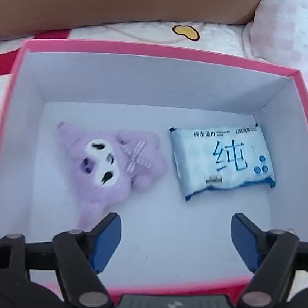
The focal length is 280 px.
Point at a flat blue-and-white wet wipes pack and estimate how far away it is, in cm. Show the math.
Position in the image: (223, 163)
Edge pixels: (217, 127), (227, 190)
Apparent span = sqrt((227 - 217)^2 + (190 - 127)^2) = 64 px
Real span ≈ 7.6 cm
Depth = focal length * real span / apparent span = 280 * 7.6 / 64 = 33.2 cm
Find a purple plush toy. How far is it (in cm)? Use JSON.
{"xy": [112, 163], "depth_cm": 26.6}
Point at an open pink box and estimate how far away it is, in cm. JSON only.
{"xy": [160, 51], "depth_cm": 24.8}
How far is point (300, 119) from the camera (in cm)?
27.6
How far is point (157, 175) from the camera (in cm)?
29.1
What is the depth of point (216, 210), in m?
0.310
